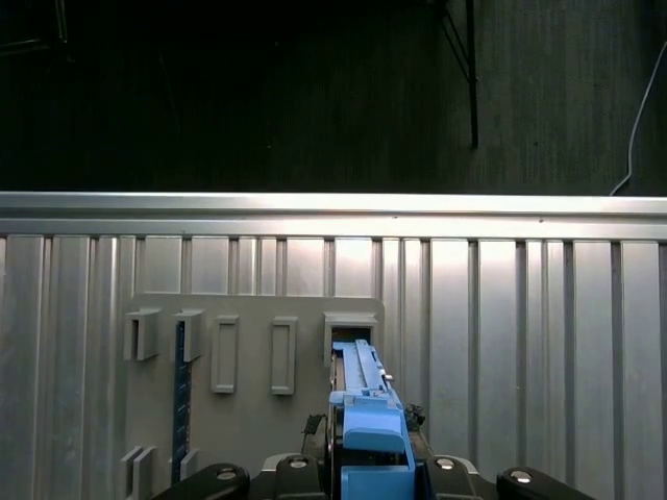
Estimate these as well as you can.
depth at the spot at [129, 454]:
12.3 inches
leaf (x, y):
leaf not visible
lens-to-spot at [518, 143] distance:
43.7 inches
